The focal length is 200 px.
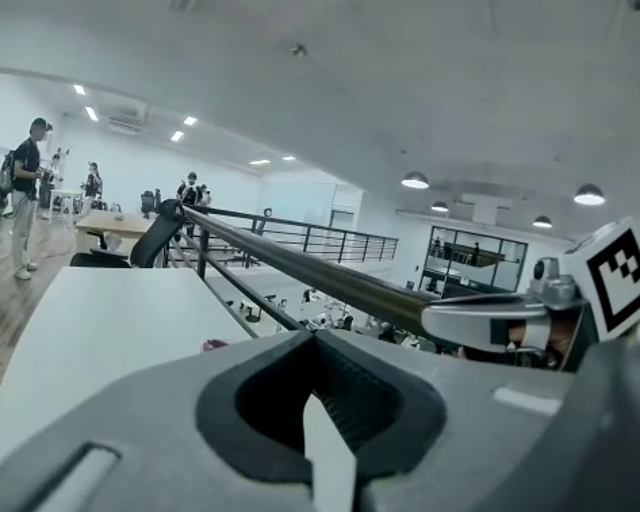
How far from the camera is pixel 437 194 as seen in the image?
6.405 meters

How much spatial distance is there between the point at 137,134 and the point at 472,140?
9.308m

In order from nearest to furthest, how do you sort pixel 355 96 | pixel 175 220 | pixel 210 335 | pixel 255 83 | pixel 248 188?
pixel 210 335 < pixel 175 220 < pixel 255 83 < pixel 355 96 < pixel 248 188

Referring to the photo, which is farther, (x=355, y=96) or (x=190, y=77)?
(x=355, y=96)

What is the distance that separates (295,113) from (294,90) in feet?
1.243

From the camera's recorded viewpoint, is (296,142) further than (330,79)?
Yes

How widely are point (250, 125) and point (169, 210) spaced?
2.030 meters

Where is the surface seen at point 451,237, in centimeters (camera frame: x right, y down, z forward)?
(498.7, -61.2, 701.5)

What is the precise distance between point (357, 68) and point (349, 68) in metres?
0.120

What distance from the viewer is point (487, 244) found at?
638.7 centimetres

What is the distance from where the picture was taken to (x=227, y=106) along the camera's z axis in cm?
221.7

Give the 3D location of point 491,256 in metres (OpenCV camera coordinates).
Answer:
(6.315, 0.157, 6.307)

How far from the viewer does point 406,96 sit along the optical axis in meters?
2.648

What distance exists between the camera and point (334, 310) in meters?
6.001

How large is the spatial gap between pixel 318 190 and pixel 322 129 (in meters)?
2.904

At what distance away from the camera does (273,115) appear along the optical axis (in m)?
2.720

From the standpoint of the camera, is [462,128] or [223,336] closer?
[223,336]

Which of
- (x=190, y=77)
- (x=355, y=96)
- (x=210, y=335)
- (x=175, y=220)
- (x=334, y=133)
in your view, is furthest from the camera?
(x=334, y=133)

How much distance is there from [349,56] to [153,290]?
3.327m

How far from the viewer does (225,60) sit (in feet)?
5.988

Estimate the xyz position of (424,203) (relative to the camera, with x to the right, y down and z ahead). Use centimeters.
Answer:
(373.0, -180.3, 669.4)

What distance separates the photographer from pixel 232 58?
6.104 feet

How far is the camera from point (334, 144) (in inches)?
148.09
